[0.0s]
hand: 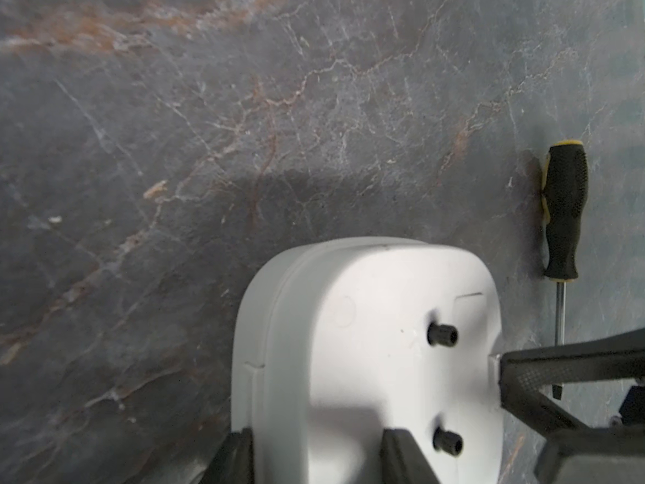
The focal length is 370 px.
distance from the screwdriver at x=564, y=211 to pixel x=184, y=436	24 cm
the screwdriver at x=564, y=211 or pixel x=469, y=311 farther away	the screwdriver at x=564, y=211
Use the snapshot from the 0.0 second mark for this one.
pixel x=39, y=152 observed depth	8 cm
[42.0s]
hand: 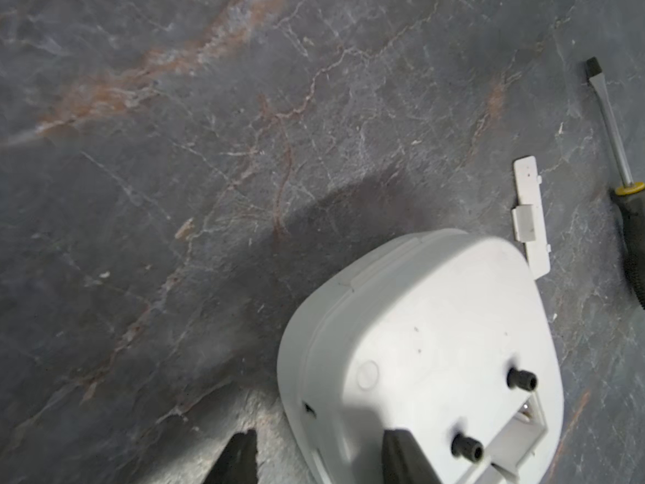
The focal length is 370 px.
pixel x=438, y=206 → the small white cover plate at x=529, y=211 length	5 cm
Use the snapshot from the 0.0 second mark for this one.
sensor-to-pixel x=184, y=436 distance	10 cm
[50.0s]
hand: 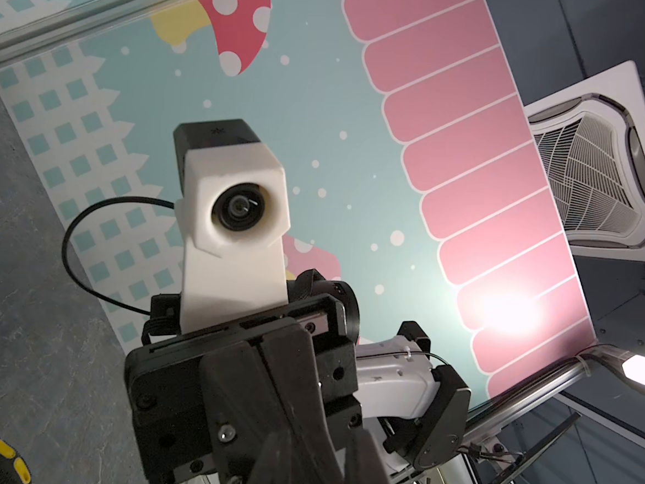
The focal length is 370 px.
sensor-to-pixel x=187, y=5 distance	71 cm
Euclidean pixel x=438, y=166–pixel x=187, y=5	58 cm
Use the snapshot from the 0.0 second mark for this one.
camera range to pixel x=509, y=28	23 cm
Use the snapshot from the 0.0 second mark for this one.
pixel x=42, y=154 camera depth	8 cm
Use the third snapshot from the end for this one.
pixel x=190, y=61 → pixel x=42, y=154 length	5 cm
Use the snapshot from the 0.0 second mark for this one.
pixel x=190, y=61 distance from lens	11 cm
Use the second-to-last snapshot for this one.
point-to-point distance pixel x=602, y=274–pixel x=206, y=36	25 cm
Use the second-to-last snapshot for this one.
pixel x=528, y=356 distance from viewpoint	14 cm
